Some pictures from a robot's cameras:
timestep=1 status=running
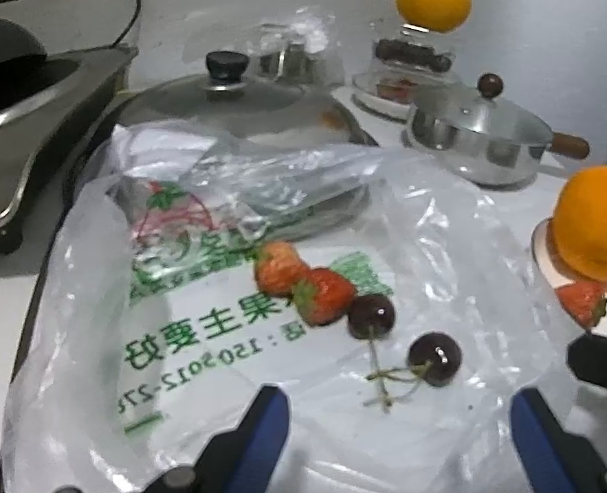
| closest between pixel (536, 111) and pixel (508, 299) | pixel (508, 299) |
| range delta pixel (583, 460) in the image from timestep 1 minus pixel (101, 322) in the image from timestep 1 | -10.5 centimeters |
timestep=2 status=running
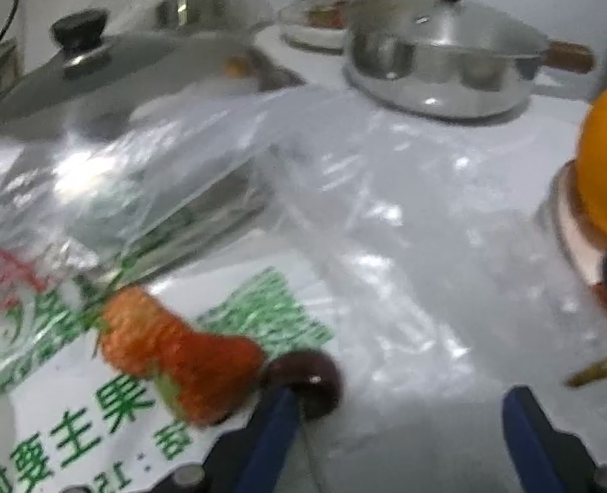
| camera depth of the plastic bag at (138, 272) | 18.0 centimeters |
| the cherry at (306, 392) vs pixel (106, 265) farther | pixel (106, 265) |
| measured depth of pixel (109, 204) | 15.0 centimeters |
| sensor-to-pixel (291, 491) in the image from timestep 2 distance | 12.1 centimeters |
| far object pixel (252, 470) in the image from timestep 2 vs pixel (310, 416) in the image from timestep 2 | pixel (310, 416) in the image from timestep 2 |
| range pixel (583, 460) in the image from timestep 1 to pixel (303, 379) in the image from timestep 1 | 16.5 centimeters |
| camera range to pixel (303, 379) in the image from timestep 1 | 21.7 centimeters |
